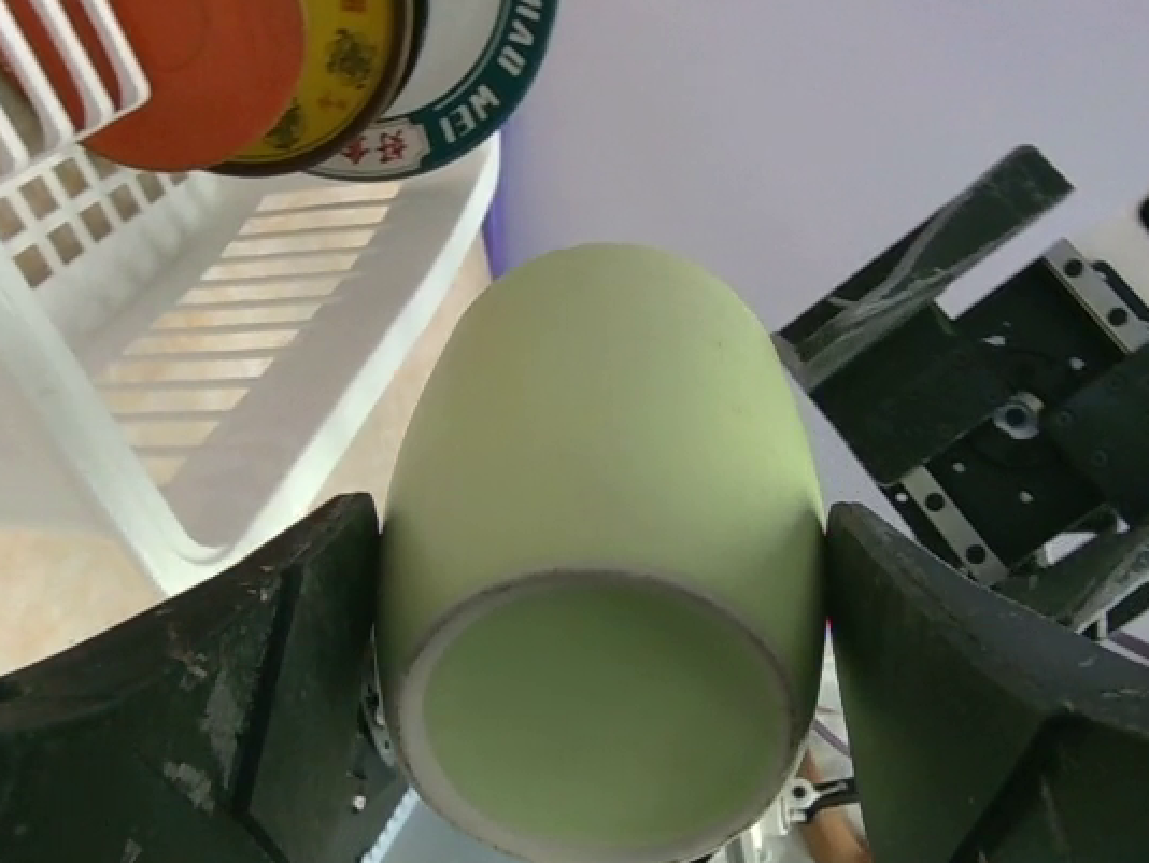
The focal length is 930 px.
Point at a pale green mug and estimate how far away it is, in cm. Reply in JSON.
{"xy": [599, 635], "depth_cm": 11.8}
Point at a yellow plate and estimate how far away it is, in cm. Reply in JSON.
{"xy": [345, 39], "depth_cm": 38.3}
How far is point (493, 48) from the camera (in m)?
0.412
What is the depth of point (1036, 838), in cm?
7.5
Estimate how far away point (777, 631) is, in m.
0.118
